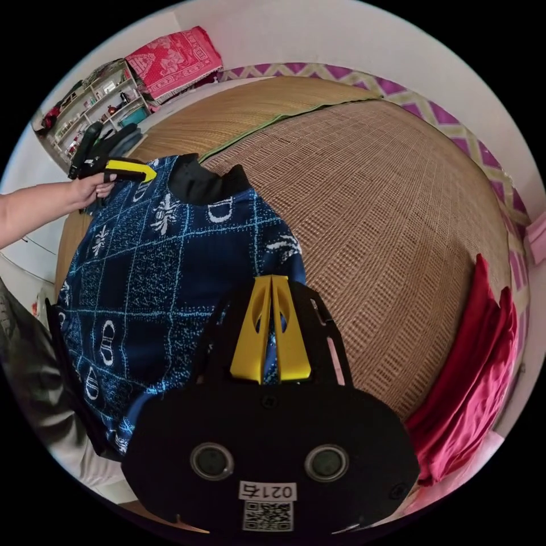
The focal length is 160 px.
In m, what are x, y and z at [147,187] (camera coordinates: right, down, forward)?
(-0.261, -0.181, 0.233)

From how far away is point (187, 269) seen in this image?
0.590ft

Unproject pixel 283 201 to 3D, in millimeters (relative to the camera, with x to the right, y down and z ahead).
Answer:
(10, -103, 204)

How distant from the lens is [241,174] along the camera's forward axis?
0.22 meters

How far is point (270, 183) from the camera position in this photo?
21.7cm

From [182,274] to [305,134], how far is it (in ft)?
1.20

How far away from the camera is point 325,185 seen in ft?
0.69

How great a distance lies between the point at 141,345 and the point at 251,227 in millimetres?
203

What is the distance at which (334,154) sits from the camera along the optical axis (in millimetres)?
237

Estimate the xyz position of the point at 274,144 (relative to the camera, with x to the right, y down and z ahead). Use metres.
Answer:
(-0.002, -0.259, 0.252)

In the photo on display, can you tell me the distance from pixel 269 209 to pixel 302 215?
1.70 inches

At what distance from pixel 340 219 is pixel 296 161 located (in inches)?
5.49

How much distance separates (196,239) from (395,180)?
0.35 metres

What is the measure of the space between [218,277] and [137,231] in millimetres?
189

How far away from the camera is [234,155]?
249mm

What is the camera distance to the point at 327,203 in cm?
19.8

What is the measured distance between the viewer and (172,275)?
0.18m

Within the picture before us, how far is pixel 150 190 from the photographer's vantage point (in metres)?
0.23
